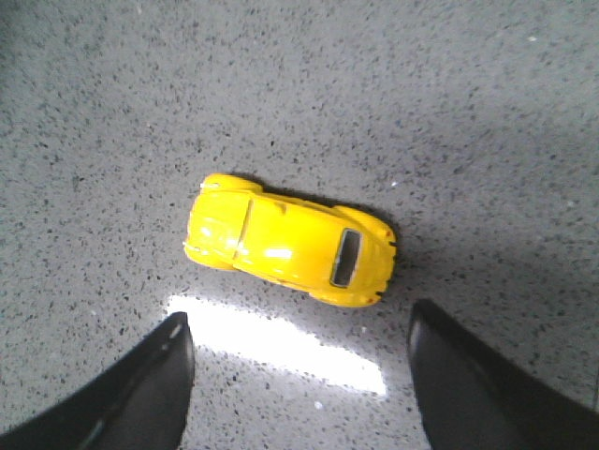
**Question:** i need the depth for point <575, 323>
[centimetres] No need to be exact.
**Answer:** 21 cm.

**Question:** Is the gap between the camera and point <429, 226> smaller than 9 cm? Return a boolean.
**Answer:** False

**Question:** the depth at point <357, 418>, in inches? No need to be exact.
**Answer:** Roughly 9 in from the viewpoint.

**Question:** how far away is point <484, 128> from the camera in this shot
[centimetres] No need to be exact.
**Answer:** Roughly 23 cm from the viewpoint.

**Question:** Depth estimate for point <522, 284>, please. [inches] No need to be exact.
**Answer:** The depth is 9 in.

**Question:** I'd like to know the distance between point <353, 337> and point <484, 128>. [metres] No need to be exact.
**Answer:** 0.12 m

